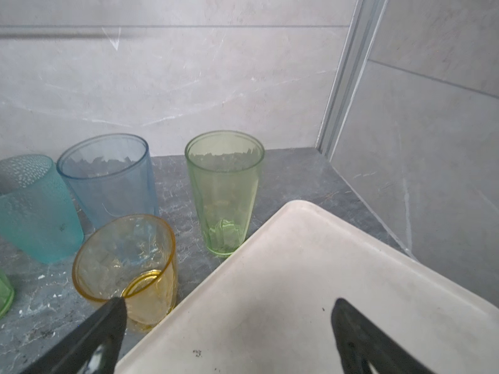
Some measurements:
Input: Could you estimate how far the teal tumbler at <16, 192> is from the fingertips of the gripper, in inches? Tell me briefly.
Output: 9.5 in away.
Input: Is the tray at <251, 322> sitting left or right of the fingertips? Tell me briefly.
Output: Confirmed: right.
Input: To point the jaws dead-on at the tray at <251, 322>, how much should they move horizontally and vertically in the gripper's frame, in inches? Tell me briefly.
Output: You'd move 0.8 in to the right and 5.3 in down.
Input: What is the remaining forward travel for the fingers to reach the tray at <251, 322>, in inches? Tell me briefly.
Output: Estimated 3.1 in.
